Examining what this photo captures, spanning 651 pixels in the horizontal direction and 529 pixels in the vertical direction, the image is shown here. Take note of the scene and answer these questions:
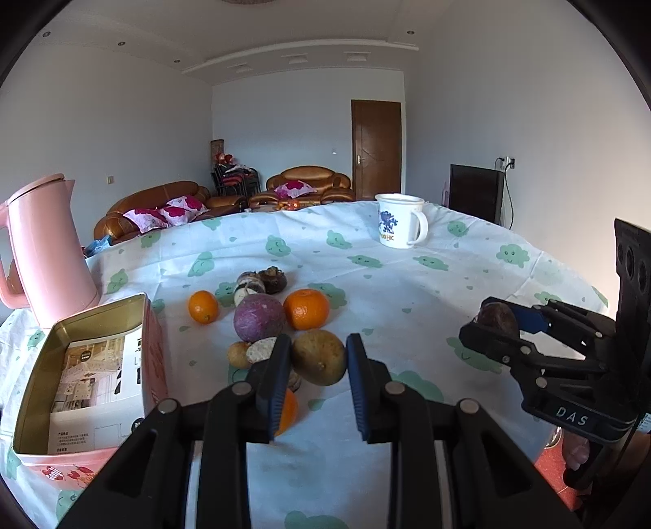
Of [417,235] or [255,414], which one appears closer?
[255,414]

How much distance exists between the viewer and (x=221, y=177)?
374.2cm

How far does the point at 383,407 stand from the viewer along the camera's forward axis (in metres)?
0.072

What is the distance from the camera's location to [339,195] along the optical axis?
11.133ft

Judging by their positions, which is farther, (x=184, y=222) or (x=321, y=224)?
(x=184, y=222)

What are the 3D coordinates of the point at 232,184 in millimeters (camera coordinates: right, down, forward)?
(-1414, -1553, 3731)

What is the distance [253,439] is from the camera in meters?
0.064

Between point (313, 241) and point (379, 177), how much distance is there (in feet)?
13.594

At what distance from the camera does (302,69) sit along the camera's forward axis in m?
3.289

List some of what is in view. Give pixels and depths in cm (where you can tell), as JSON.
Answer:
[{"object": "small orange", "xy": [202, 307], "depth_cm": 25.3}, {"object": "table", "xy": [448, 293], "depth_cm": 30.7}, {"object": "pink kettle", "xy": [47, 252]}, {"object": "white mug", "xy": [399, 222], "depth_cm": 44.0}, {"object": "big orange", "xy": [306, 309], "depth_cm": 23.9}, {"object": "open pink tin box", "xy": [25, 415]}]

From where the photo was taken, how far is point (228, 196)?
3421mm

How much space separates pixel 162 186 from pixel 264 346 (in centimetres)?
339.0

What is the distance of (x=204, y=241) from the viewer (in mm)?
433

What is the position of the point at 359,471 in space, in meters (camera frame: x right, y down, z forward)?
(0.026, 0.119, 0.119)

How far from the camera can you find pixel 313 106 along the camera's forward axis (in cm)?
361.0

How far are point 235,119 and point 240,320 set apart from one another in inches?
191.63

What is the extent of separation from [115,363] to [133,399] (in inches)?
2.59

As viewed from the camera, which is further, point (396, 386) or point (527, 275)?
point (527, 275)
